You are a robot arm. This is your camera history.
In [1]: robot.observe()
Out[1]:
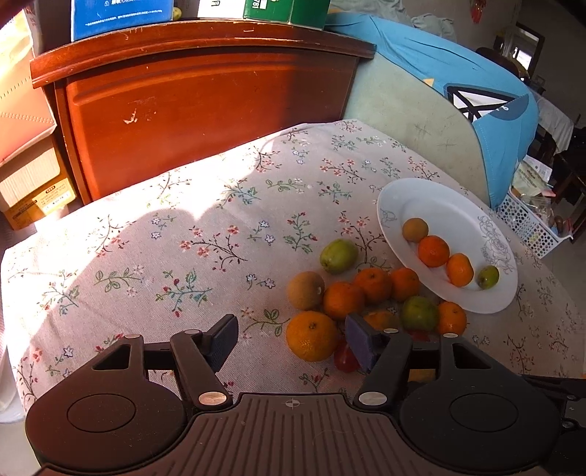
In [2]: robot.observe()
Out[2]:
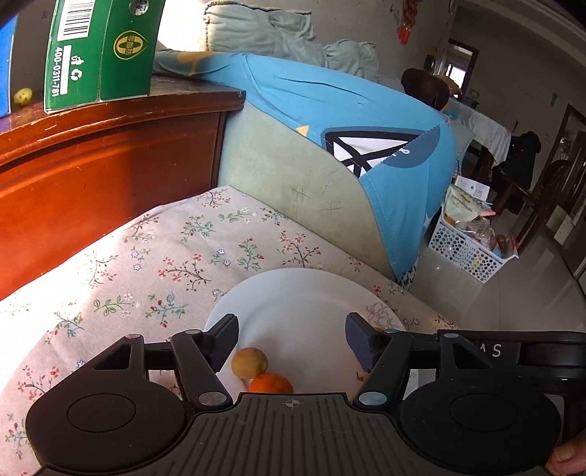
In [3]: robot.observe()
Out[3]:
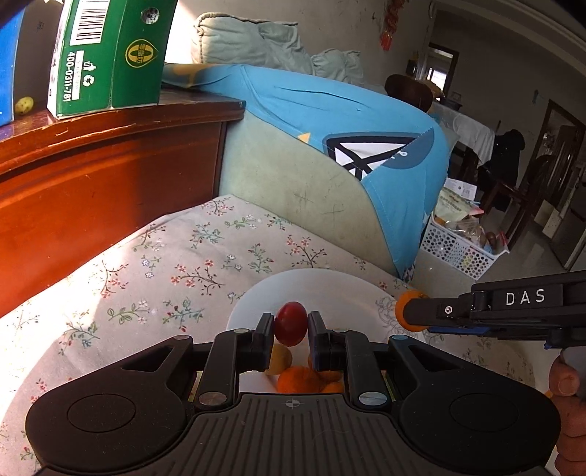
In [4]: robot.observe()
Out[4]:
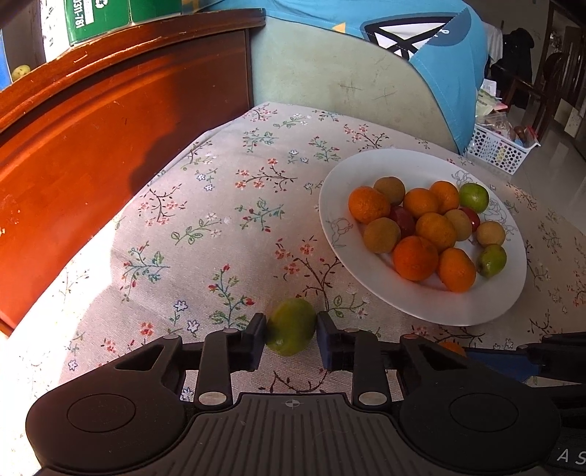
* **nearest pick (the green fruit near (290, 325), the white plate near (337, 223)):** green fruit
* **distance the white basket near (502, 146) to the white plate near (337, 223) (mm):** 1148
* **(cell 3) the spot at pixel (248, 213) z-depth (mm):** 398
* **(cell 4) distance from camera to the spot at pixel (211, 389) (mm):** 63
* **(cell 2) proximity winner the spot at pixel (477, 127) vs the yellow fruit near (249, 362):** yellow fruit near (249, 362)
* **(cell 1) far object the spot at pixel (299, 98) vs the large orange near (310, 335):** spot at pixel (299, 98)
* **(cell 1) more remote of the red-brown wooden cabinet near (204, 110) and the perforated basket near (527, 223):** perforated basket
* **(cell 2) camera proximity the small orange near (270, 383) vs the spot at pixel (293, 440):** spot at pixel (293, 440)
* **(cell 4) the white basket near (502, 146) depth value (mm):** 845
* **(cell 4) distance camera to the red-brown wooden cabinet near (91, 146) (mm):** 184
